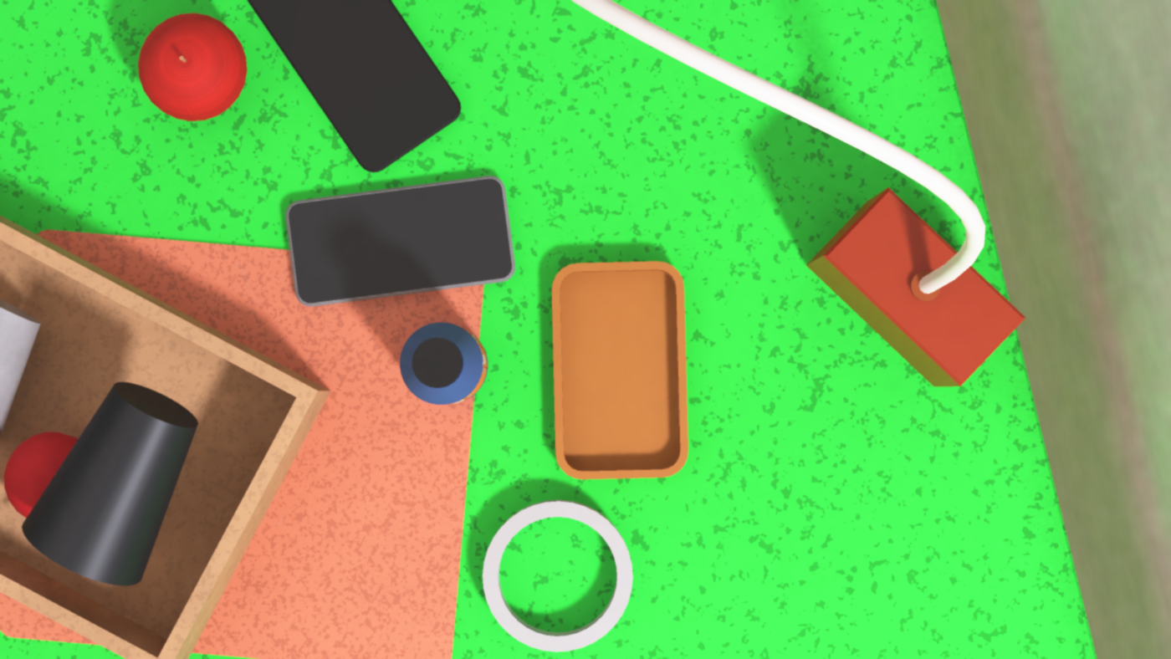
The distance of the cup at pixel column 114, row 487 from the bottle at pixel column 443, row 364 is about 0.2 metres.
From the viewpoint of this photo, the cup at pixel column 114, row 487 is 1.4 metres away.
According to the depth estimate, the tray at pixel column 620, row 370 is 1.5 metres from the camera.
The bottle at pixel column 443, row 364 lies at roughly 1.4 metres from the camera.
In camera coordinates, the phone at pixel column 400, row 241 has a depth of 1.5 metres.
